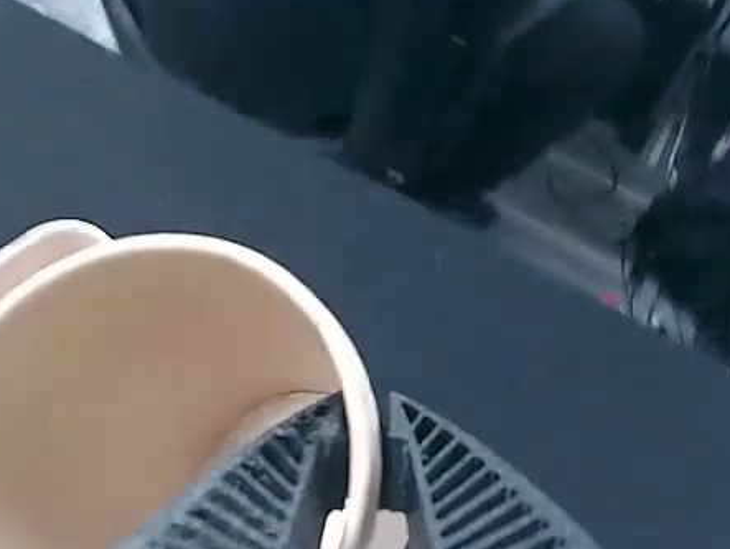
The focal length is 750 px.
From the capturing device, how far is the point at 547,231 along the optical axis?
3.602 ft

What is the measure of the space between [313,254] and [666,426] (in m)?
0.228

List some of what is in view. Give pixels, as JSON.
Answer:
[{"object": "tan paper cup", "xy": [93, 398]}]

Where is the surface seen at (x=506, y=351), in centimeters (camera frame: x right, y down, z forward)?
(8.3, 4.5, 43.1)

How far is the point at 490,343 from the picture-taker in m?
0.433

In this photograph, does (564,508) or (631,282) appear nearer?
(564,508)

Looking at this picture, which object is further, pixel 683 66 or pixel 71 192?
pixel 683 66

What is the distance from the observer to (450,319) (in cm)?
43.9

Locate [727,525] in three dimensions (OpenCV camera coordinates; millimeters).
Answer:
(194, 134, 388)

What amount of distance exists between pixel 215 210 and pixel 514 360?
0.201 metres

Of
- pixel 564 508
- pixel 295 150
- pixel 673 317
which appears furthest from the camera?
pixel 673 317

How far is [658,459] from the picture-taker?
1.329 feet

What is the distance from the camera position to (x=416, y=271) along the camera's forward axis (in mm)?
455

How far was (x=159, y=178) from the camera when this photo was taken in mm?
470

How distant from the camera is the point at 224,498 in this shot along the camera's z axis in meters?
0.102

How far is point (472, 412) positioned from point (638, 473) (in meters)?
0.096

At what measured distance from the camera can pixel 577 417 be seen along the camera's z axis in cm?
41.3

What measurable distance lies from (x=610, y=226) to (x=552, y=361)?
744 mm
